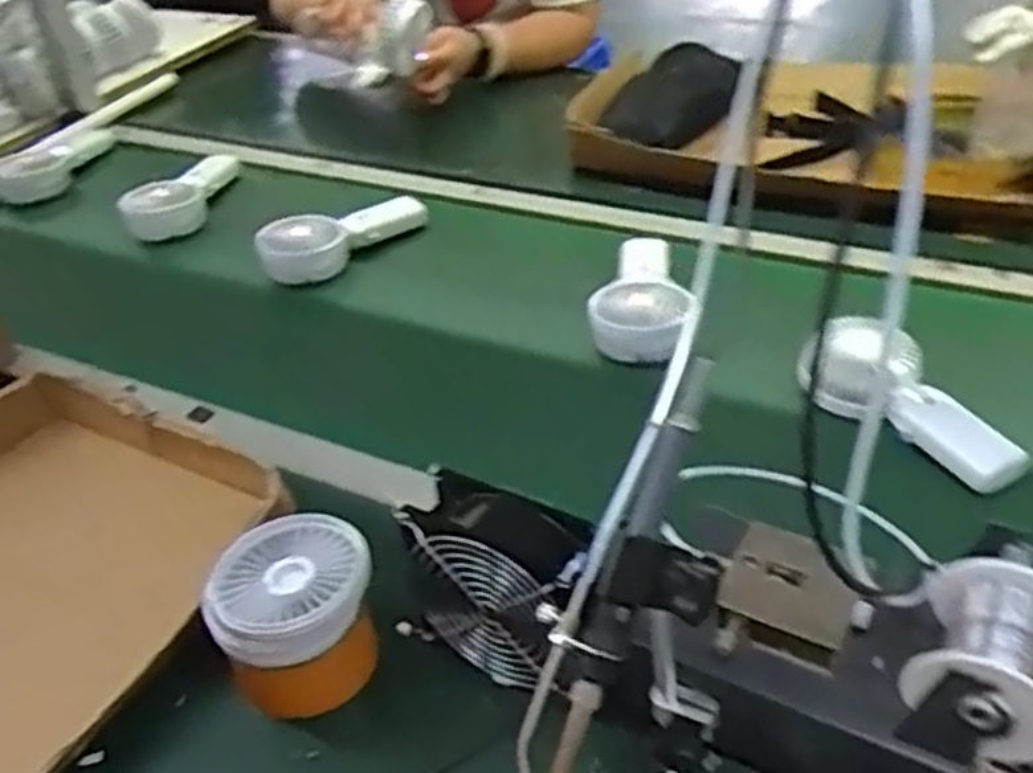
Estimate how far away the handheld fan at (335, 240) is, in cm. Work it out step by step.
Opposite edges: (255, 252), (428, 220)
Actual size ≈ 18.4 cm
Apparent size = √((428 − 255)² + (252 − 220)²) = 176 px
Focal length ≈ 980 px
Depth = focal length × actual size / apparent size = 980 × 18.4 / 176 = 102.5 cm
